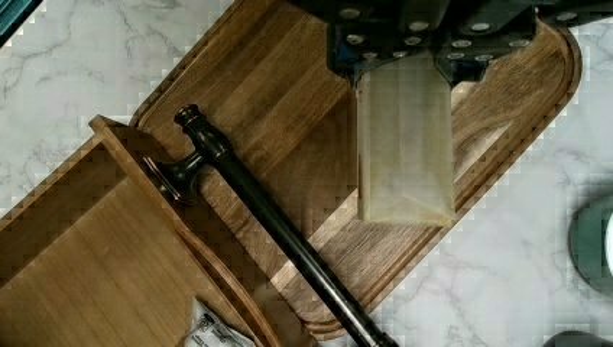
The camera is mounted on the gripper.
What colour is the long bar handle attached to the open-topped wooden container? Black or very dark
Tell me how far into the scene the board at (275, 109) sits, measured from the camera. 46 centimetres
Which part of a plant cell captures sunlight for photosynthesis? The chloroplast
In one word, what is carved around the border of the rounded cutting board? Groove
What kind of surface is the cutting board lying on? It is lying on a white surface with grey, marble-like veining.
